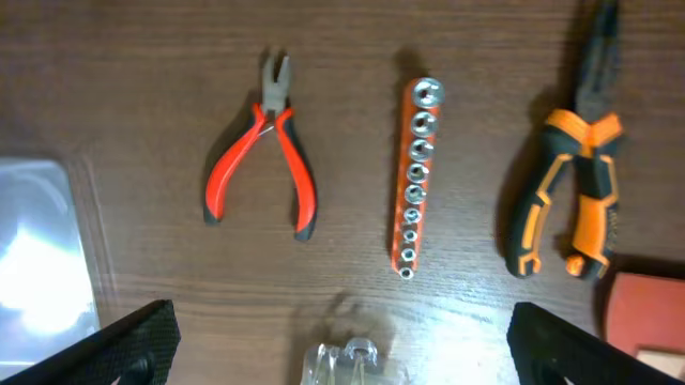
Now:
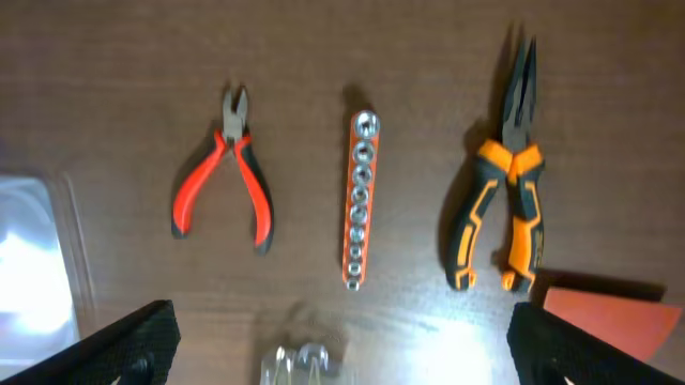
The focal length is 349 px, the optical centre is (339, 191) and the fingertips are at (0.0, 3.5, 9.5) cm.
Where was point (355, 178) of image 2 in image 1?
[411, 153]
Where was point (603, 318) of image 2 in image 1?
[677, 305]
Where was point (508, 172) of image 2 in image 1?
[583, 144]
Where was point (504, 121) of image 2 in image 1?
[579, 86]
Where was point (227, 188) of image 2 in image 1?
[265, 168]
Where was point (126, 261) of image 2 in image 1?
[152, 251]
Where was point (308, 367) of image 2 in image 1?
[352, 363]
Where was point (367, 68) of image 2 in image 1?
[425, 29]
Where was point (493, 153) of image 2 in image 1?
[566, 123]
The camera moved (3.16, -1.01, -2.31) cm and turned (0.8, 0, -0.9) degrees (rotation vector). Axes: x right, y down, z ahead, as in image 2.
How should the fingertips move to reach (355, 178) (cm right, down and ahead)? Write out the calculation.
Match in image 1: (411, 153)
Lens distortion: small
With the camera's turn undone = (411, 153) rotated by (-0.8, 0, 0.9) degrees = (411, 159)
Disparity in x = 411 - 355 = 56 px
Pixels from centre = 411 - 339 = 72 px
Depth = (focal length * move right - pixels from centre * move ahead) / disparity = (349 * 3.16 - 72 * (-2.31)) / 56 = (1102.84 - (-166.32)) / 56 = 1269.16 / 56 = 22.7 cm
Right of the camera = (x - centre x) * depth / focal length = (355 - 339) * 22.7 / 349 = 1.0 cm
Down from the camera = (y - centre y) * depth / focal length = (178 - 191) * 22.7 / 349 = -0.8 cm
Offset = (right, down, depth) - fingertips = (1.0, -0.8, 22.7) - (0.0, 3.5, 9.5) = (1.0, -4.3, 13.2) cm
Is that point where the fingertips would close? no
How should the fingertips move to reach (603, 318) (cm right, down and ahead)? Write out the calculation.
Match in image 1: (677, 305)
Lens distortion: small
With the camera's turn undone = (677, 305) rotated by (-0.8, 0, 0.9) degrees = (677, 316)
Disparity in x = 677 - 603 = 74 px
Pixels from centre = 677 - 339 = 338 px
Depth = (focal length * move right - pixels from centre * move ahead) / disparity = (349 * 3.16 - 338 * (-2.31)) / 74 = (1102.84 - (-780.78)) / 74 = 1883.62 / 74 = 25.5 cm
Right of the camera: about 19.6 cm
Down from the camera: about 9.4 cm
Offset = (right, down, depth) - fingertips = (19.6, 9.4, 25.5) - (0.0, 3.5, 9.5) = (19.6, 5.9, 16.0) cm
Is that point where the fingertips would close? no
